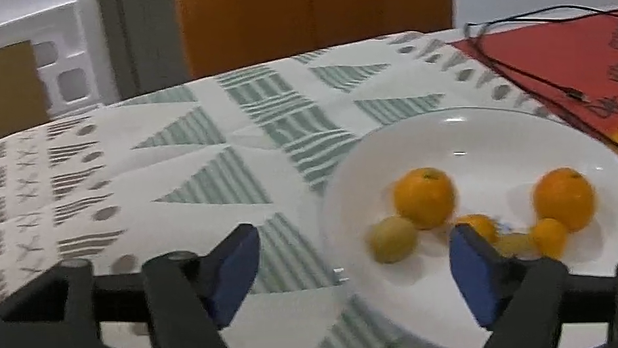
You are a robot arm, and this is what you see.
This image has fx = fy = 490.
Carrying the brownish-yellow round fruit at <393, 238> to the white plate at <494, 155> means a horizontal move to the right in the frame.
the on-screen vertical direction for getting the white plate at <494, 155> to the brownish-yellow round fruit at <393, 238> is down
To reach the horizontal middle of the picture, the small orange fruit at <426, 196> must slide left.
